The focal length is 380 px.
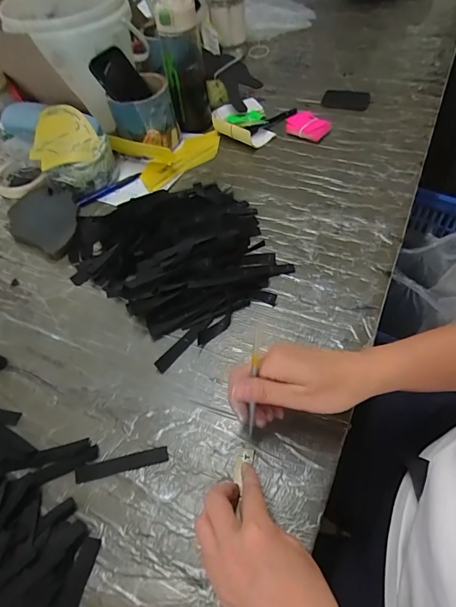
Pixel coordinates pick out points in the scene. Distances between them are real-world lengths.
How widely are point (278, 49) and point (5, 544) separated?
1054 millimetres

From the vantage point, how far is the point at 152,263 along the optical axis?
1.702 feet

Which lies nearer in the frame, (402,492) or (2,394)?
(402,492)

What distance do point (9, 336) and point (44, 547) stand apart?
0.843ft

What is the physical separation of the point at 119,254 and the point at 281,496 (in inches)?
14.42

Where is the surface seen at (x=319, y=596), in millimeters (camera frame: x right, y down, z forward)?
(64, 203, 263)

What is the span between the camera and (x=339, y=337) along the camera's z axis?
1.433ft

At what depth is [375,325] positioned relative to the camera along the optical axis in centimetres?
44.1

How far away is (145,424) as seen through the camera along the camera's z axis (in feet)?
1.308

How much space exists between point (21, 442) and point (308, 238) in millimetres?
432

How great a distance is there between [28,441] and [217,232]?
1.108 feet

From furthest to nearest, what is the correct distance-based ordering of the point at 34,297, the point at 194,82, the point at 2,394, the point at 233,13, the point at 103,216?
the point at 233,13 > the point at 194,82 > the point at 103,216 > the point at 34,297 > the point at 2,394

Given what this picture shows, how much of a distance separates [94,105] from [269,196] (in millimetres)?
363

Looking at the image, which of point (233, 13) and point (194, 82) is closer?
point (194, 82)

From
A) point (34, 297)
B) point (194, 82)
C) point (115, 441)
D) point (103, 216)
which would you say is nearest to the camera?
point (115, 441)

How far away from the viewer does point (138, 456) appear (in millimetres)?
379

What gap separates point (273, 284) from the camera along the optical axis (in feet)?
1.620

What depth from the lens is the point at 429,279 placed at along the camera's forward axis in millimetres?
792

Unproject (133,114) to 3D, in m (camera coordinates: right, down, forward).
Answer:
(-0.157, -0.314, 0.630)

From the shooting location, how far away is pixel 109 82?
0.666 metres

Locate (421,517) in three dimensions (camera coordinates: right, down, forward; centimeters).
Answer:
(15.8, 17.5, 31.0)

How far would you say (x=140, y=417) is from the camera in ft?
1.324

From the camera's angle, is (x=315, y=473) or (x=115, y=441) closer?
(x=315, y=473)
